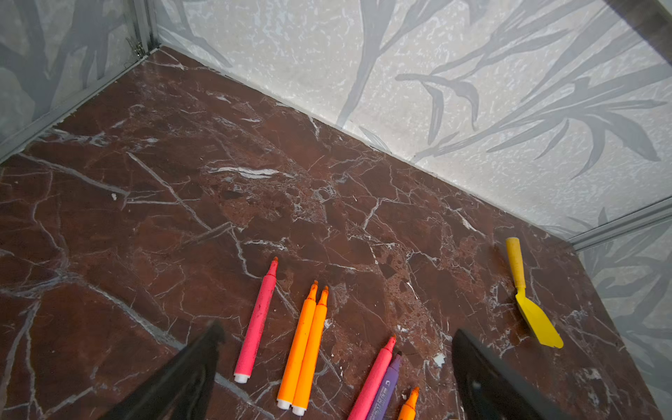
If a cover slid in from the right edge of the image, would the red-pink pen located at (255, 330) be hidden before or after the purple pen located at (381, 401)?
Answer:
after
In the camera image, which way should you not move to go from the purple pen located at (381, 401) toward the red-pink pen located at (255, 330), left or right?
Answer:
right
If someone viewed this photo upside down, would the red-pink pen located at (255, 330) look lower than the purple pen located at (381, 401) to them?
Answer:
yes
